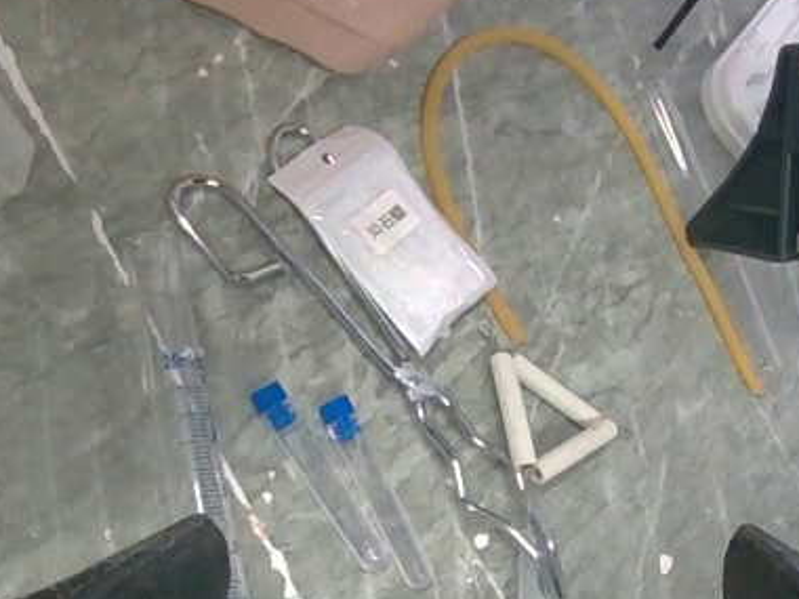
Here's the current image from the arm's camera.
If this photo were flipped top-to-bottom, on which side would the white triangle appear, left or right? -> Right
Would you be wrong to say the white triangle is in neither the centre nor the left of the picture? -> No
